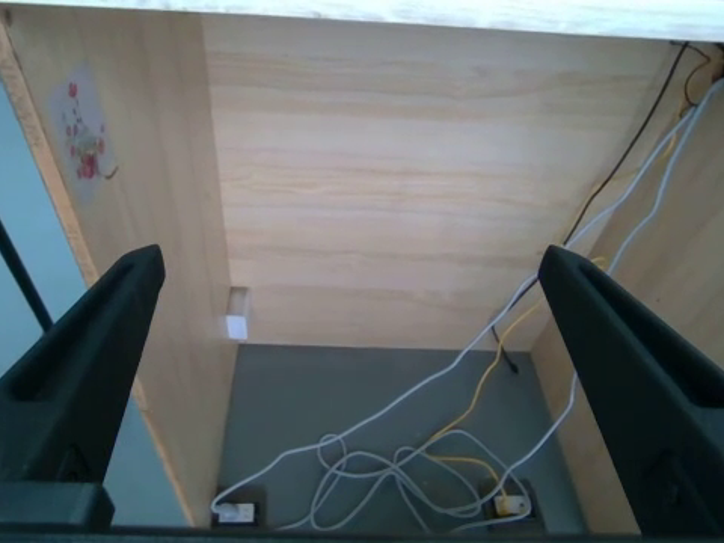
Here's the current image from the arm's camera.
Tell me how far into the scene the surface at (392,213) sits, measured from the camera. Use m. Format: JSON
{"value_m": 0.936}

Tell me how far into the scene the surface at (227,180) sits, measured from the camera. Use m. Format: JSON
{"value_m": 0.853}

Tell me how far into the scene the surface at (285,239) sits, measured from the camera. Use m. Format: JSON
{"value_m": 0.957}

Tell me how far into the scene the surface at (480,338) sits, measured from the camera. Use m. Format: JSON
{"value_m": 1.206}

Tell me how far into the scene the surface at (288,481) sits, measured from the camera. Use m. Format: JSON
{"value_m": 0.982}

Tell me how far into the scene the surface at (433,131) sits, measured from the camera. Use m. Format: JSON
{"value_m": 0.828}

